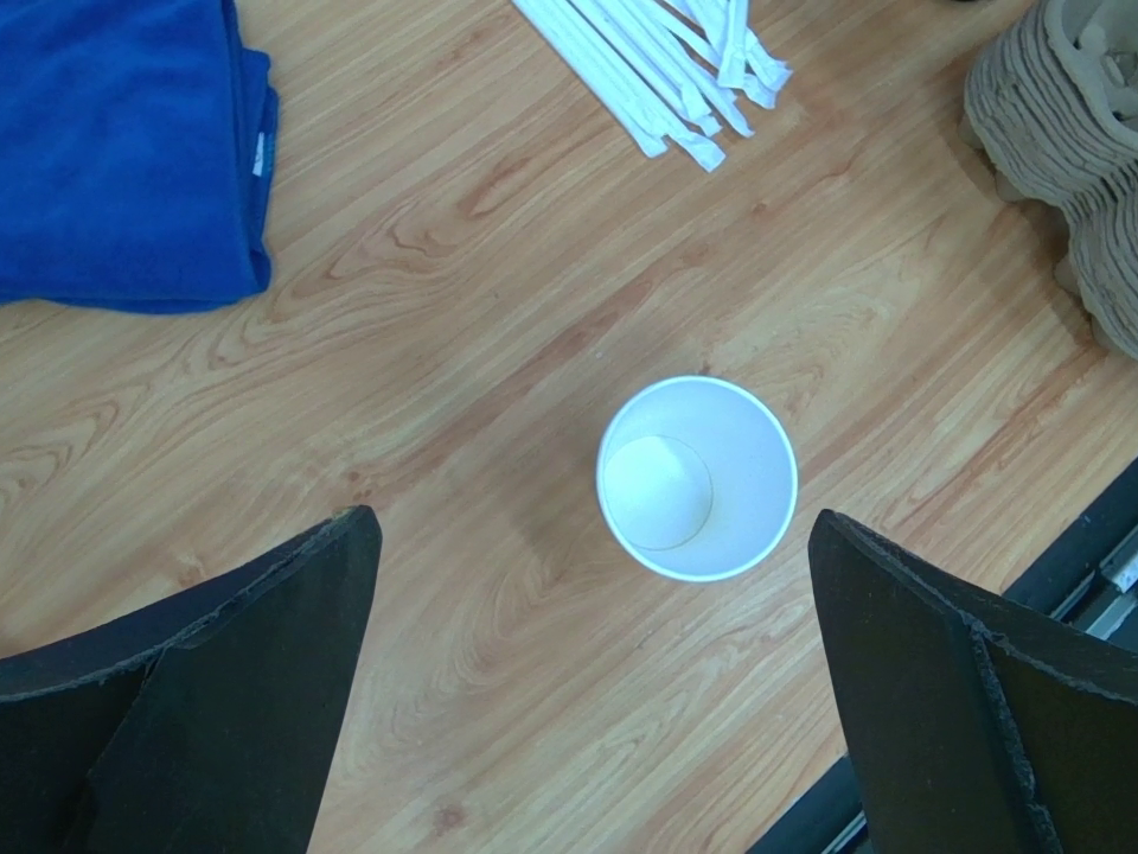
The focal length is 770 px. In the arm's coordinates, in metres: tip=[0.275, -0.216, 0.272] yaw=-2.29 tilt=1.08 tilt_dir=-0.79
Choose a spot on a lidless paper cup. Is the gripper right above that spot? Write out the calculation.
Lidless paper cup: pixel (697, 477)
Where the gripper would land: (536, 569)
Error right in the image ≈ 0.086 m
Error up in the image ≈ 0.050 m
Image right, in the arm's axes = (cos(yaw), sin(yaw)) = (cos(-2.29), sin(-2.29)) = (-0.659, -0.752)
Image up, in the arm's axes = (-sin(yaw), cos(yaw)) = (0.752, -0.659)
Move = error right * image right + error up * image up = 0.086 * (-0.659, -0.752) + 0.050 * (0.752, -0.659) = (-0.019, -0.098) m
Target = tip + move = (0.275, -0.216) + (-0.019, -0.098) = (0.256, -0.314) m
Length of the move = sqrt((-0.019)^2 + (-0.098)^2) = 0.100 m
Lined up (within 0.02 m)? 0.100 >= 0.02, so no
